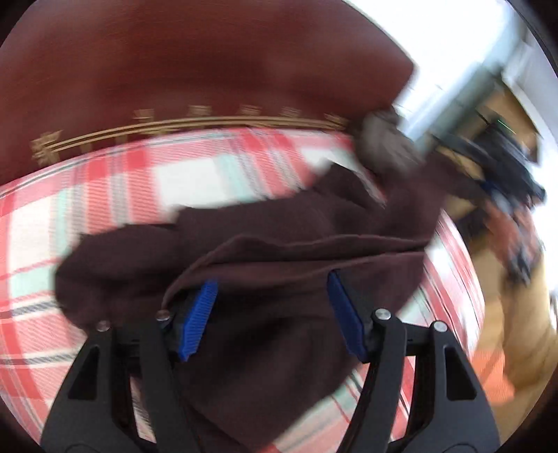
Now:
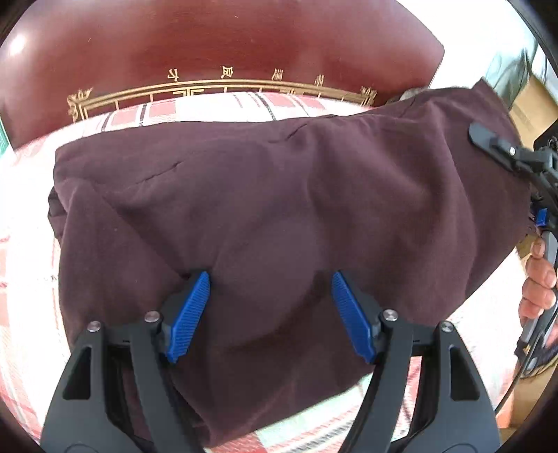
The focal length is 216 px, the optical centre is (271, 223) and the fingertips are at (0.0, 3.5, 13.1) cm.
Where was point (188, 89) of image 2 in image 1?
[158, 129]
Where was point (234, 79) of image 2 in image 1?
[205, 117]
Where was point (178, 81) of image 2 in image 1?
[148, 120]
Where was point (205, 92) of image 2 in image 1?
[175, 129]
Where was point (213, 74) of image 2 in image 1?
[184, 110]
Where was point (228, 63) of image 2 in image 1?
[200, 98]
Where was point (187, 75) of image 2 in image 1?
[158, 111]
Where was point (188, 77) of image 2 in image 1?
[159, 115]
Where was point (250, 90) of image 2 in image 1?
[220, 127]
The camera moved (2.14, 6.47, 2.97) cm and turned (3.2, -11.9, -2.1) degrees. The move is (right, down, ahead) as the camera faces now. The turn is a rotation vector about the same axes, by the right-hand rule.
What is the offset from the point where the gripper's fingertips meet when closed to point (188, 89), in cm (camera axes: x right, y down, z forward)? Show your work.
Match in image 1: (158, 129)
Lens distortion: too large to triangulate
Depth by eye ≈ 23.6 cm
Right of the camera ≈ -11.3 cm
Down from the camera ≈ -18.2 cm
From the fingertips = (right, down, depth) − fingertips = (-11.3, -18.2, 23.6) − (0.0, 3.5, 13.1) = (-11.3, -21.7, 10.5) cm
Between the fingers? no
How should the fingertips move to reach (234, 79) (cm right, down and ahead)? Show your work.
Match in image 1: (205, 117)
Lens distortion: too large to triangulate
Depth by eye ≈ 24.7 cm
Right of the camera ≈ -5.2 cm
Down from the camera ≈ -19.9 cm
From the fingertips = (right, down, depth) − fingertips = (-5.2, -19.9, 24.7) − (0.0, 3.5, 13.1) = (-5.2, -23.4, 11.6) cm
Between the fingers? no
